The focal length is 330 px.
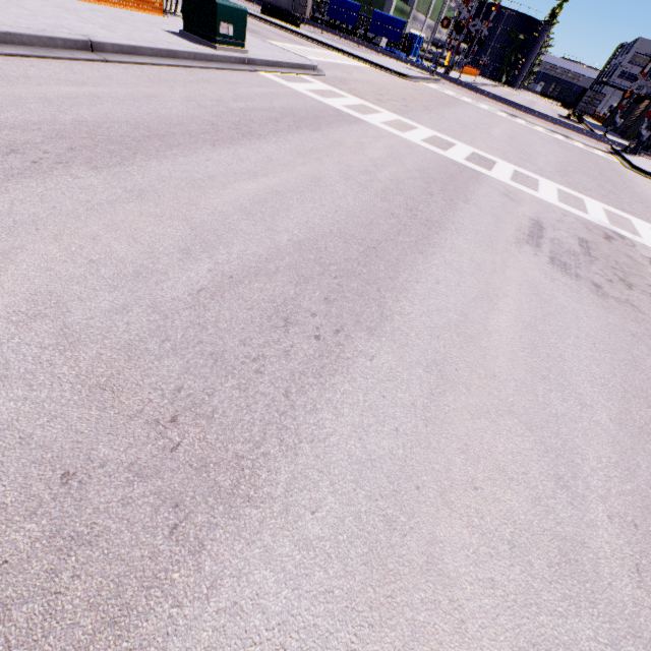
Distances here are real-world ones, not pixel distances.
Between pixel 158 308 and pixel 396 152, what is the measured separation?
7.50 meters

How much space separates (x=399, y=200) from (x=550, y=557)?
519 cm

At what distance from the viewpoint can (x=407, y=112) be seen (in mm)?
12812

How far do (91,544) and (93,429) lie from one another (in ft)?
1.96

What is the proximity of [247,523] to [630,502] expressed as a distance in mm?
2856

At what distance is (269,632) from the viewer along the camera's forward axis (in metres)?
1.47

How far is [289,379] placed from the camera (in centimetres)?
246

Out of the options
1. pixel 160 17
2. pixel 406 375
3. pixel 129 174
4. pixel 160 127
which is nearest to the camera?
pixel 406 375

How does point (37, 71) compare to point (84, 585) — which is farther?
point (37, 71)

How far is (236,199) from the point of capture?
13.8ft

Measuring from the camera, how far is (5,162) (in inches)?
136

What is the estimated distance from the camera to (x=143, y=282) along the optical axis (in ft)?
9.07

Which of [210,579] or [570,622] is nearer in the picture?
[210,579]

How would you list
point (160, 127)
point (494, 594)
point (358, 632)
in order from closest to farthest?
point (358, 632) < point (494, 594) < point (160, 127)

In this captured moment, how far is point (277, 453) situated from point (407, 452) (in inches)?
36.1

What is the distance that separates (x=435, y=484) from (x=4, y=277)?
3.45 meters

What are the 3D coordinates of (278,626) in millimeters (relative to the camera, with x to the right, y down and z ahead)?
(-216, 1375, 1489)

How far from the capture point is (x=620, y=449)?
286cm

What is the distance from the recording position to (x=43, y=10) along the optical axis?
24.8ft

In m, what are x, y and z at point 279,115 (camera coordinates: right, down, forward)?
(-1.08, -4.89, 7.58)

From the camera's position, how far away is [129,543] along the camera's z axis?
1.55 m

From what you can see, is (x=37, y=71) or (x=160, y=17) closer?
(x=37, y=71)

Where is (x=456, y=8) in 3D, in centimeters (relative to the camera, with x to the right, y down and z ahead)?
(1042, -2526, 2595)
